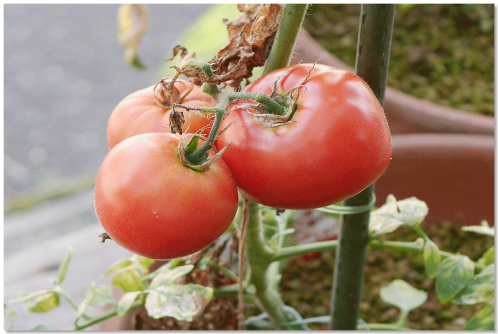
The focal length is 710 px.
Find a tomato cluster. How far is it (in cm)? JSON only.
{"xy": [250, 166], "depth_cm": 32.6}
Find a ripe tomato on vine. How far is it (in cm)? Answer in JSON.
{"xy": [307, 139], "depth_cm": 32.0}
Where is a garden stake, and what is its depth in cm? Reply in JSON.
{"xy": [359, 223], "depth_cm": 41.8}
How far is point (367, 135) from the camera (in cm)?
32.3
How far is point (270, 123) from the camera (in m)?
0.322
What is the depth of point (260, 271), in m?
0.444
